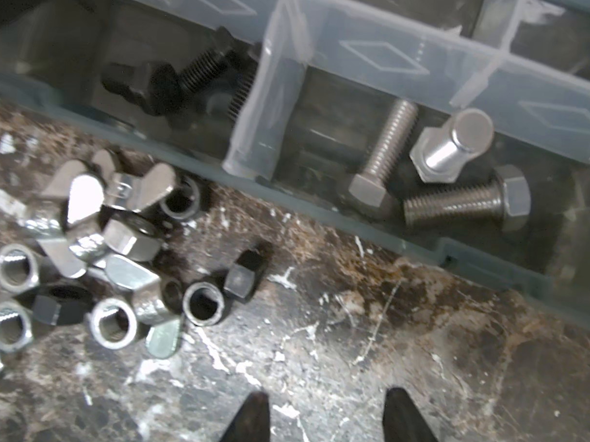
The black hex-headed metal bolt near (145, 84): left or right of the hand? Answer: My answer: left.
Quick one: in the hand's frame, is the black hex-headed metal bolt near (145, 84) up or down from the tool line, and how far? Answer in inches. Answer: The TCP, moving up or down in the gripper's frame to center on the black hex-headed metal bolt near (145, 84), needs to go 2.9 inches up.
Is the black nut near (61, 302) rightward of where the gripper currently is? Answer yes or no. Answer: No
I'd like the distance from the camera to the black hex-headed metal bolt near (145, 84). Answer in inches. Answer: The camera is 5.8 inches from the black hex-headed metal bolt near (145, 84).
